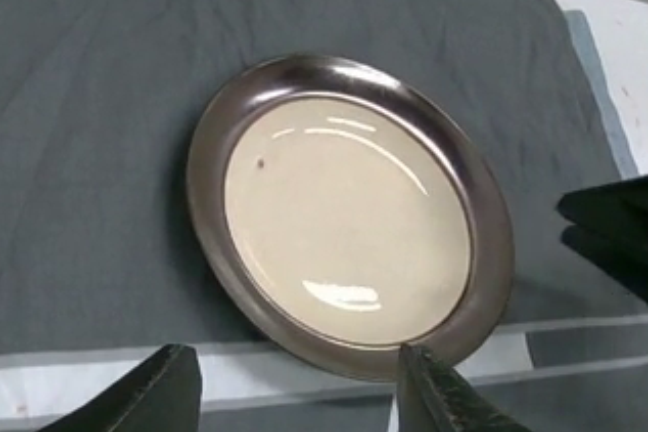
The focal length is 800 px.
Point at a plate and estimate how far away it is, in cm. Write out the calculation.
Position in the image: (352, 220)
Edges: (222, 90), (478, 346)
Apparent span = √((478 - 222)² + (346 - 90)²) = 362 px
Actual span ≈ 21.9 cm
Distance from the camera = focal length · actual span / apparent span = 800 · 21.9 / 362 = 48.4 cm
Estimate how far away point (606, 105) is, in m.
0.680
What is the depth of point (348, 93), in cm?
53.8
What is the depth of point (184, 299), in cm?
44.1
